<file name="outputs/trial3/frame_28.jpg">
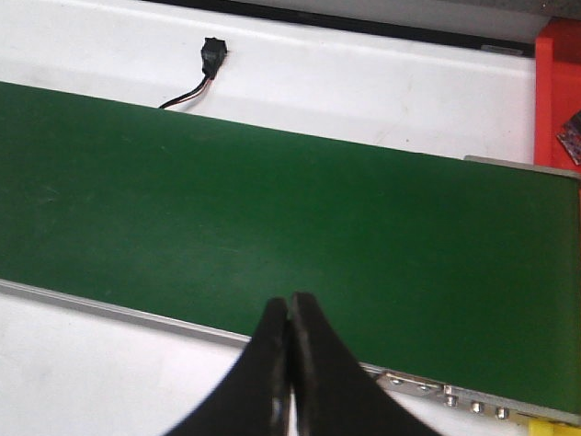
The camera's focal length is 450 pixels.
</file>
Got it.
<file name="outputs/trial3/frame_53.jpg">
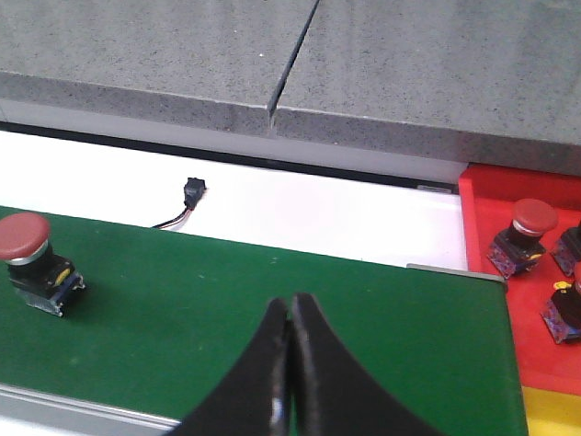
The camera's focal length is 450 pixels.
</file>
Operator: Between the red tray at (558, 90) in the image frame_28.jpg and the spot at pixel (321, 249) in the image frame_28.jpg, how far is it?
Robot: 11.4 in.
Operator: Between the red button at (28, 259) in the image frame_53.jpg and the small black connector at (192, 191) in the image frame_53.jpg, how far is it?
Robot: 8.9 in.
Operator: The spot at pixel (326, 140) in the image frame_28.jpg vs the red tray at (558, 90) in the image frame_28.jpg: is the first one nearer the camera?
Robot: Yep.
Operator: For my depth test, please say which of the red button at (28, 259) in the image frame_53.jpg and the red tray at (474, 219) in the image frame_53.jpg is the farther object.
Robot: The red tray.
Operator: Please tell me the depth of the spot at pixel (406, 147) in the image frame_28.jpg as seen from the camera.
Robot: 15.7 in.
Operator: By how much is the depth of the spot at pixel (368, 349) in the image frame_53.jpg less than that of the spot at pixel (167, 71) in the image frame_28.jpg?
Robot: 4.8 in.
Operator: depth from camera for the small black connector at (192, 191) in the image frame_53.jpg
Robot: 19.9 in.
